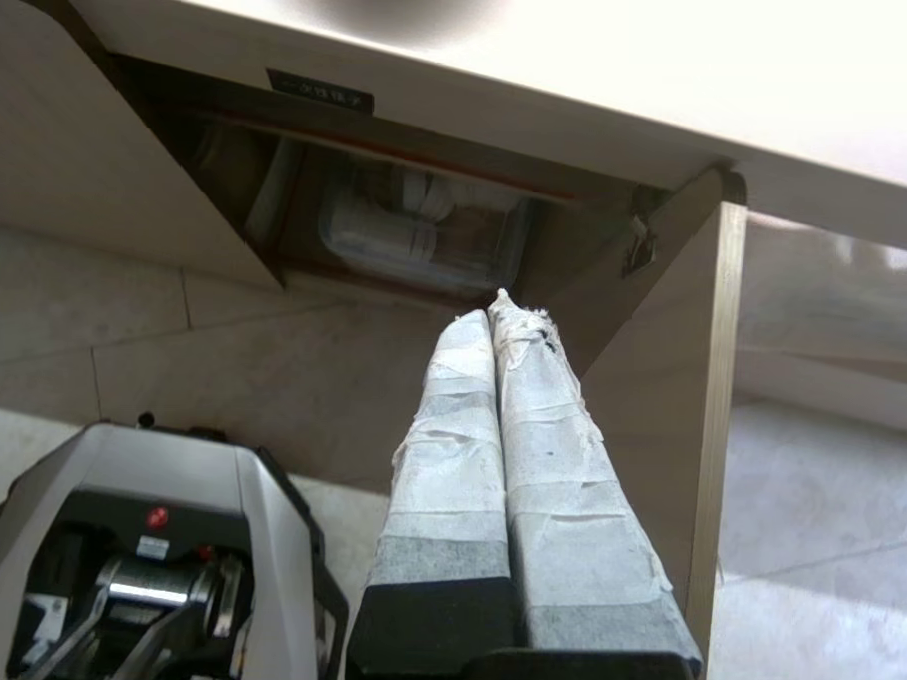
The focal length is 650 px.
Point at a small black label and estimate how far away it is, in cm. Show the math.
Position in the image: (301, 86)
Opposite edges: (269, 78), (373, 105)
Size in pixels = √((373 - 269)² + (105 - 78)²) = 107 px
Real size ≈ 6.7 cm
Distance from the camera = focal length × real size / size in pixels = 650 × 6.7 / 107 = 40.7 cm
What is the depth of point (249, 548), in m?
0.964
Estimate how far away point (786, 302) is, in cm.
78.6
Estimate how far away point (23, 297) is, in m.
1.224
